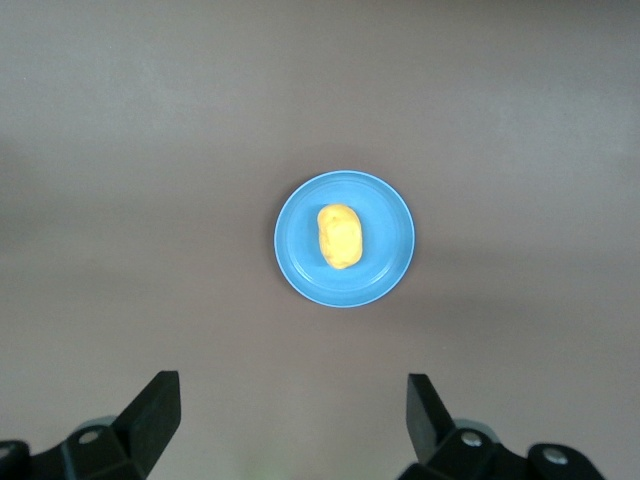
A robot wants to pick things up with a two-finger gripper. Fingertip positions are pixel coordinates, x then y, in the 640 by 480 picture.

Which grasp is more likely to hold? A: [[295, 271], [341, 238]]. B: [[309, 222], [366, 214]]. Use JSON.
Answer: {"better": "B", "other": "finger_hits_object"}

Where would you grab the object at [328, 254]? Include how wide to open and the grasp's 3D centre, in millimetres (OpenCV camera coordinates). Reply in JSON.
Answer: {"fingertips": [[312, 237], [367, 231]], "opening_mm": 78, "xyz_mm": [24, -10, 547]}

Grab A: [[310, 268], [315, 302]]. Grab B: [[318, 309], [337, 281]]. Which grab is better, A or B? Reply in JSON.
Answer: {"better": "B", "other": "slips"}

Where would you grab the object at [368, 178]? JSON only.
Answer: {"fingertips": [[331, 317], [341, 274]]}

